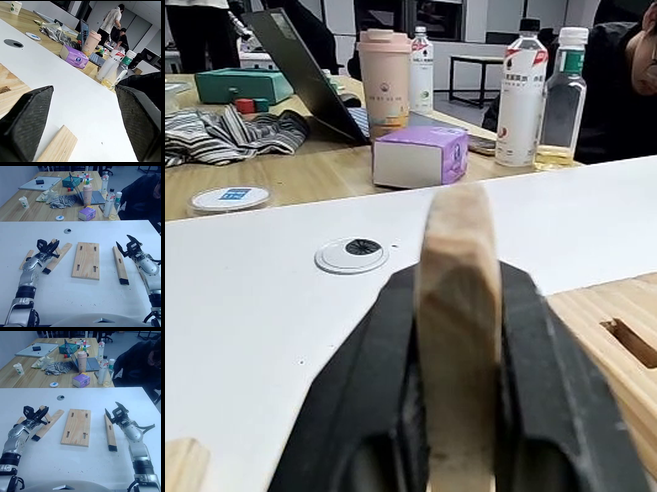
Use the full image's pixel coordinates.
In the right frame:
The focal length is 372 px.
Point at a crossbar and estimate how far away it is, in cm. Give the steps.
Pixel: (455, 280)
Opposite edges: (418, 343), (501, 343)
Span in the image = 501 - 418 = 83 px
Physical span: about 1.4 cm
Depth = focal length * physical span / span in the image = 372 * 1.4 / 83 = 6.3 cm
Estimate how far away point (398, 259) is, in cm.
25.8
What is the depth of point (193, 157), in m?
0.49
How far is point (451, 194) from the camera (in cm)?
7.8
